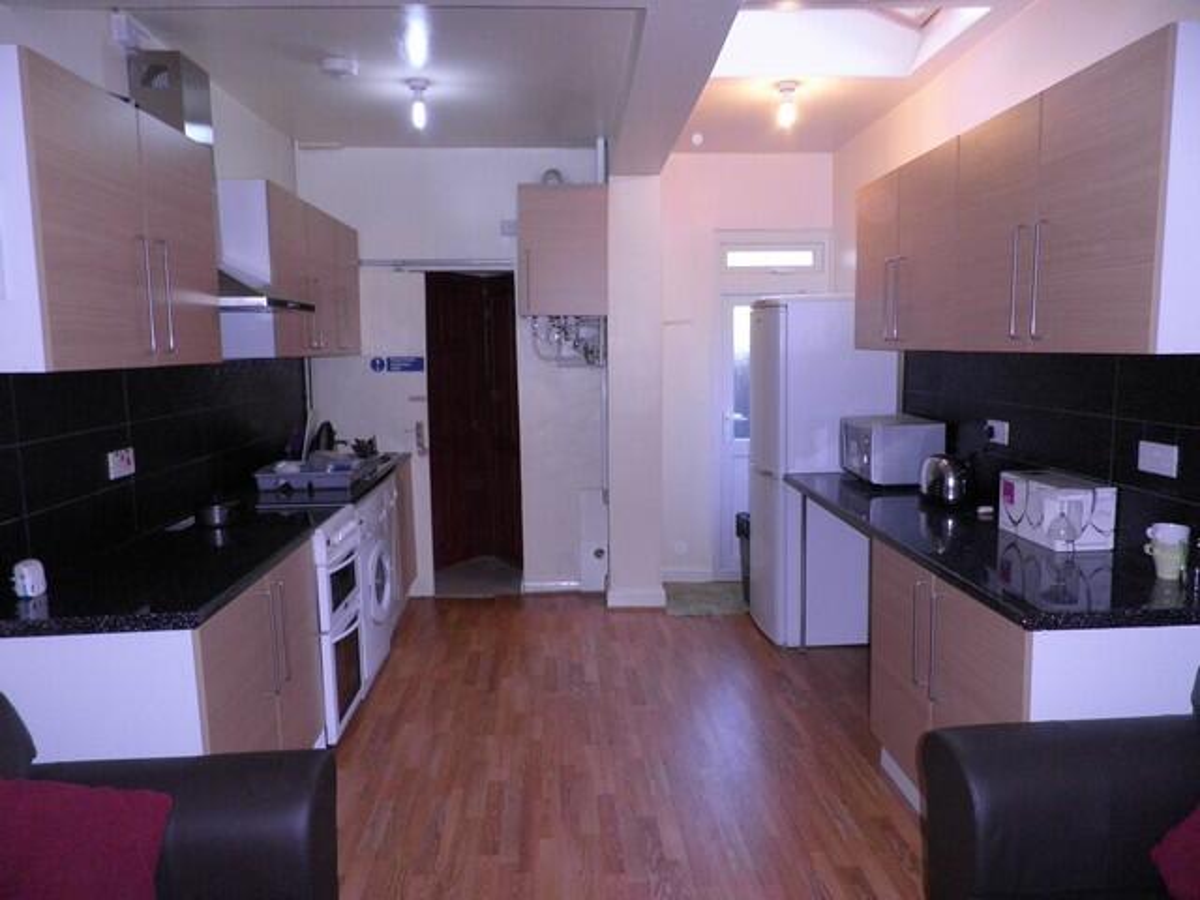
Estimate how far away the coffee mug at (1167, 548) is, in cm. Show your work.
Edge pixels: (1167, 522), (1167, 581)
Physical span ≈ 16.2 cm
Span in pixels = 581 - 522 = 59 px
Focal length ≈ 830 px
Depth = focal length · physical span / span in pixels = 830 · 16.2 / 59 = 227.9 cm
